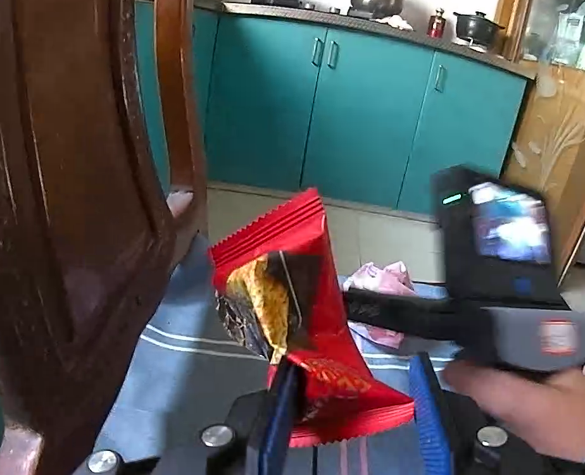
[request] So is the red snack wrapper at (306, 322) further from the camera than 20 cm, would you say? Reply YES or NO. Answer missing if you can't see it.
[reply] NO.
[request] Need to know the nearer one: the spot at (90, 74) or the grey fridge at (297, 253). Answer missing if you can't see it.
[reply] missing
